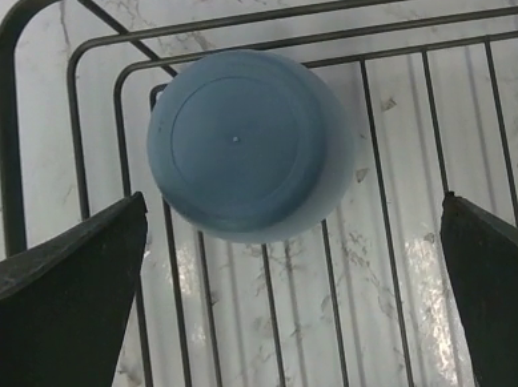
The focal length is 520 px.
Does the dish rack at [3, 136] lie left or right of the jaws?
Left.

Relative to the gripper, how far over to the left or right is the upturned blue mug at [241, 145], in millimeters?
14 mm left.

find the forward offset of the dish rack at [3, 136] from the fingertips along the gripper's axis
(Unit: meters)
0.031 m.

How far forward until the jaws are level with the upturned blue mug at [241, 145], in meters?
0.013 m.

